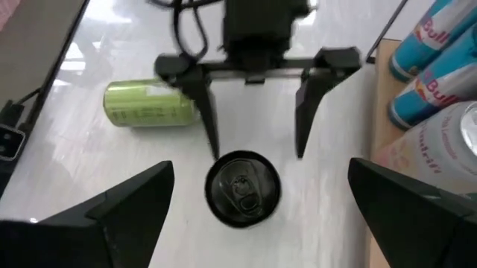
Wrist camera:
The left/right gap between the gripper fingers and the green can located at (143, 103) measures 0.131 m to the left.
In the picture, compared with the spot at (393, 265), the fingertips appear higher.
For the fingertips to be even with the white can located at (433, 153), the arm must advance 0.068 m.
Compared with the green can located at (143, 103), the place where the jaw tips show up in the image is lower.
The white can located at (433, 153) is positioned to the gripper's right.
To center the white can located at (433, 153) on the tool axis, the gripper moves 0.138 m to the right and 0.022 m down.
